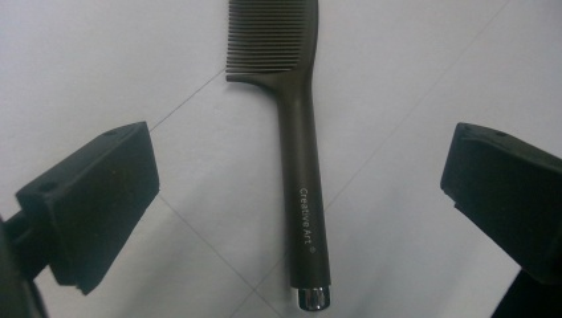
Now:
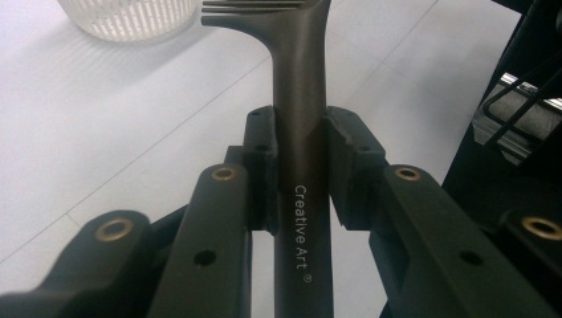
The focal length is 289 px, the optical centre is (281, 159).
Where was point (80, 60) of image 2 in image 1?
out of view
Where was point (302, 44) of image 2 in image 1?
moved
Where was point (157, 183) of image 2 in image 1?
[232, 123]
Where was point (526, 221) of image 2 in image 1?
on the gripper
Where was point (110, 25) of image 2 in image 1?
out of view
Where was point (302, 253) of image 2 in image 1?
moved
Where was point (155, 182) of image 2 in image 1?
[230, 121]
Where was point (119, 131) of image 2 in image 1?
[175, 39]
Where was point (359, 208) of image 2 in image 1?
on the gripper
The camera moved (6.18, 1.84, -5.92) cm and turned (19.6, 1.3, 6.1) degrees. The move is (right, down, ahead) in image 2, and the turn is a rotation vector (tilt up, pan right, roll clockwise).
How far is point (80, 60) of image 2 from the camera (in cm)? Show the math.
Match in image 1: out of view, so can't triangulate
Estimated depth ≈ 25.4 cm
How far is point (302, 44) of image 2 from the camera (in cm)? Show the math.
Match in image 1: it moved, so can't triangulate
Estimated depth ≈ 9.3 cm
